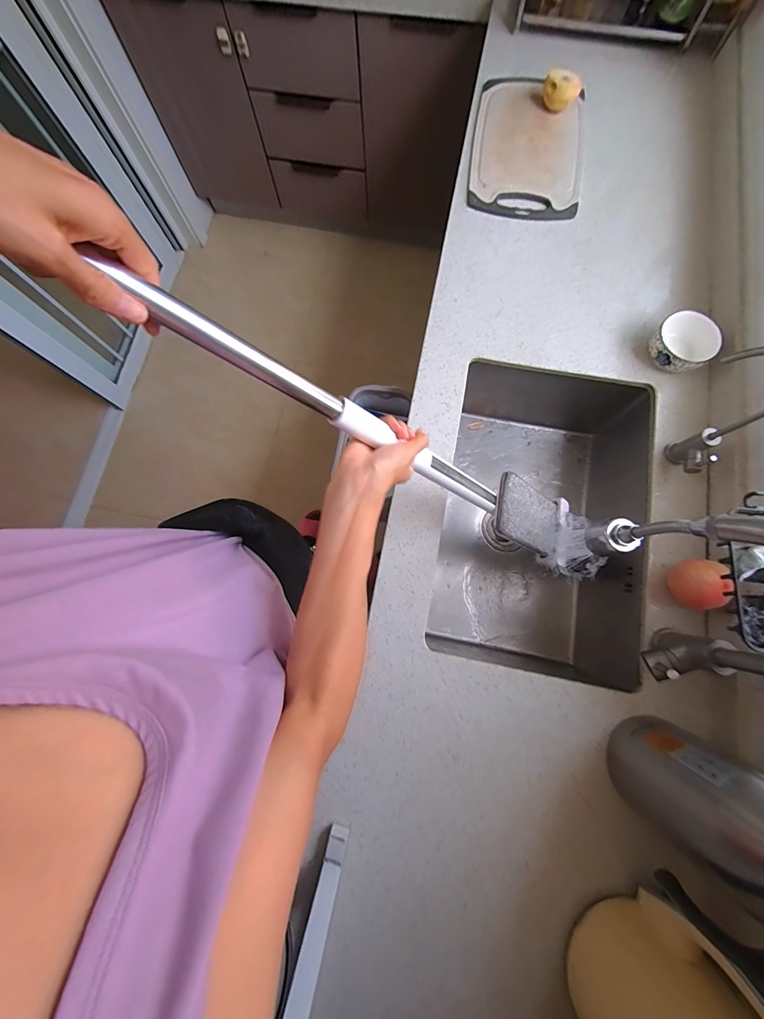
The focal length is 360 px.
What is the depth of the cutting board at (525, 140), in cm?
77.6
